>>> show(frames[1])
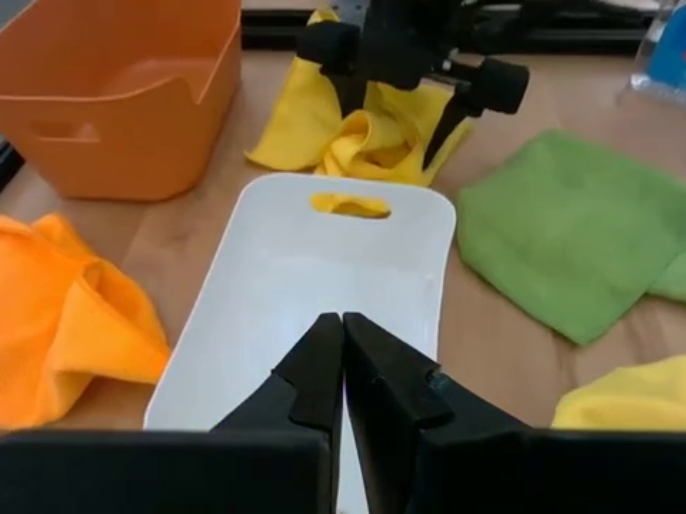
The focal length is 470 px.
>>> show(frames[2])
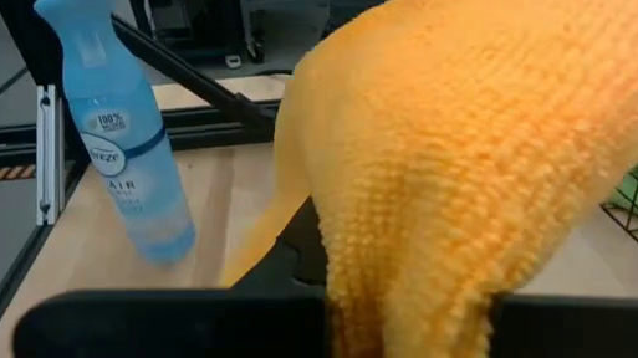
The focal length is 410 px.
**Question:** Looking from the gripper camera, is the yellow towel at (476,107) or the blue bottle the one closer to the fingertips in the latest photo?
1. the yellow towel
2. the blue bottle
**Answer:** 1. the yellow towel

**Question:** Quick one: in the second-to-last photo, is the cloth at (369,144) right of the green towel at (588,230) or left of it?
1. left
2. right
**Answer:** 1. left

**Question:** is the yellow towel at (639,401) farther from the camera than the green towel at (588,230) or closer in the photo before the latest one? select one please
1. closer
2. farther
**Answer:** 1. closer

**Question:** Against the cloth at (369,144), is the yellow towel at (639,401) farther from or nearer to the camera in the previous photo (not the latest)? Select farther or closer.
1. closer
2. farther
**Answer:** 1. closer

